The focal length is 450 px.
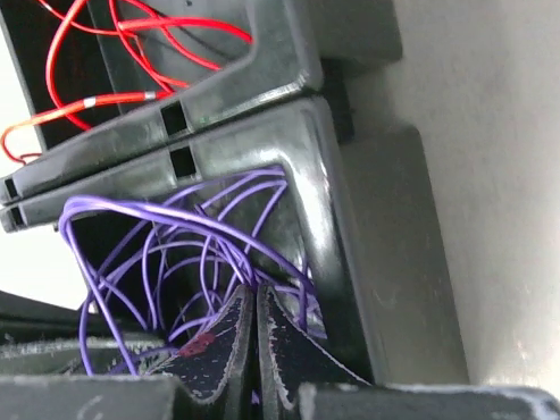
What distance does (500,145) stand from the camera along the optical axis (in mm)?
134

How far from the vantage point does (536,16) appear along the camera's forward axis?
0.122m

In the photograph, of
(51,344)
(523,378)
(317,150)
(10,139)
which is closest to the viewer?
(317,150)

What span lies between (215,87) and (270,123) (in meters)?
0.015

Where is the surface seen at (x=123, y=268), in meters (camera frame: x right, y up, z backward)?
(-0.074, -0.028, -0.207)

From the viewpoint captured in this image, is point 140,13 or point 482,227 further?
point 140,13

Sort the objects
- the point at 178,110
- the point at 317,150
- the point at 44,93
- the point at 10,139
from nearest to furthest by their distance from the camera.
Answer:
the point at 317,150 → the point at 178,110 → the point at 44,93 → the point at 10,139

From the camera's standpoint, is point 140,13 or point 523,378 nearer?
point 523,378

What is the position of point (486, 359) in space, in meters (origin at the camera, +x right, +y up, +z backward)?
(0.071, -0.051, -0.151)

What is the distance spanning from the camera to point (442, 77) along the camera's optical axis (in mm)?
138

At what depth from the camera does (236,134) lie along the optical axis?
87mm

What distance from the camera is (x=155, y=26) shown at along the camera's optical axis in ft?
0.635

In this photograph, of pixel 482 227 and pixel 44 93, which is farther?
pixel 44 93

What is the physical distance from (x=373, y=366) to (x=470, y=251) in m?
0.080

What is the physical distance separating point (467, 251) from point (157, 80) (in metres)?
0.149

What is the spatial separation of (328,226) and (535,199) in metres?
0.085

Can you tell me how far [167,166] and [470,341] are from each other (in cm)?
11.9

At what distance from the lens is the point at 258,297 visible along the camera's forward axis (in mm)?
128

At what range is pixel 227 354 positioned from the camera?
8.7 cm

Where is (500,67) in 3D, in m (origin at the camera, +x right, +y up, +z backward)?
(0.062, 0.040, -0.129)

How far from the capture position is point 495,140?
0.440 ft

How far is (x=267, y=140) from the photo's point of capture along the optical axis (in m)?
0.083

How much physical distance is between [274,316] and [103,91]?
0.163m
